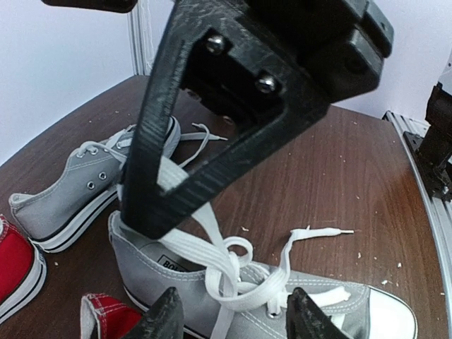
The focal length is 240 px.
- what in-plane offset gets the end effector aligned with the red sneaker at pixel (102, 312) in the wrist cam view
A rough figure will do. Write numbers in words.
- seventy-four millimetres to the left / twenty-seven millimetres down
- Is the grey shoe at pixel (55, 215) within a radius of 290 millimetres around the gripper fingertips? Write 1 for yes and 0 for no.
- 1
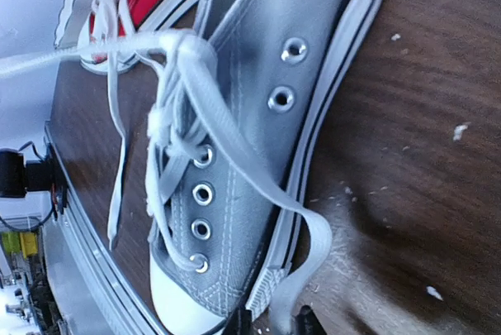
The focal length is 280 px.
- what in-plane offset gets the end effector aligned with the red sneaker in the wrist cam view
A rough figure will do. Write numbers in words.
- one hundred eight millimetres to the left / one hundred thirty-five millimetres up
